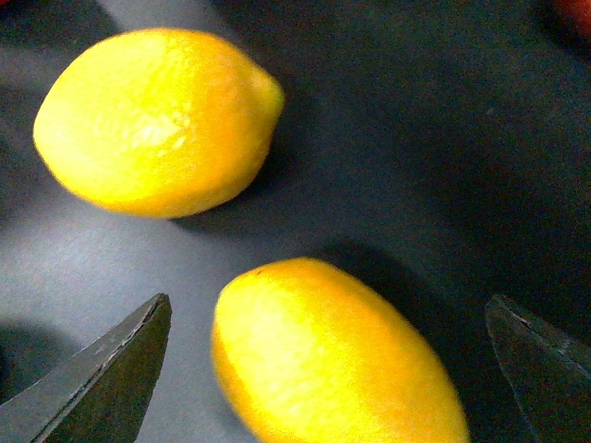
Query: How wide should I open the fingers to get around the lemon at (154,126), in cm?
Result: Probably around 7.0 cm.
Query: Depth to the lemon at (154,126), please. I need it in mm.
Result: It's 107 mm away.
